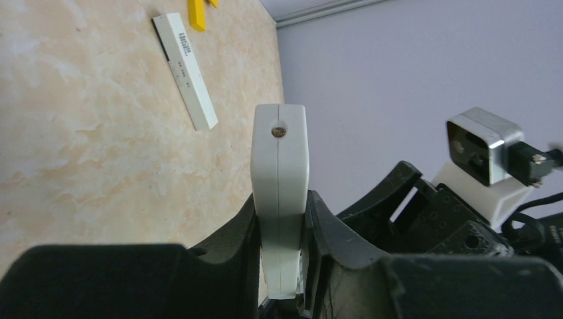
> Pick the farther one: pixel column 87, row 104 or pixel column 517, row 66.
My answer is pixel column 517, row 66.
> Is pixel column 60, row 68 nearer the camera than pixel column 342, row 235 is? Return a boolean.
False
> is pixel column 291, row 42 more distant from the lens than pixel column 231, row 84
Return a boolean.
True
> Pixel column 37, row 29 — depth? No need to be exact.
Approximately 9 inches.
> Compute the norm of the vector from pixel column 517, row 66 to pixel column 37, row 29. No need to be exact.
38 inches
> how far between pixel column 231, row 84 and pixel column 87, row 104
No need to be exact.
Around 12 inches, point to point.
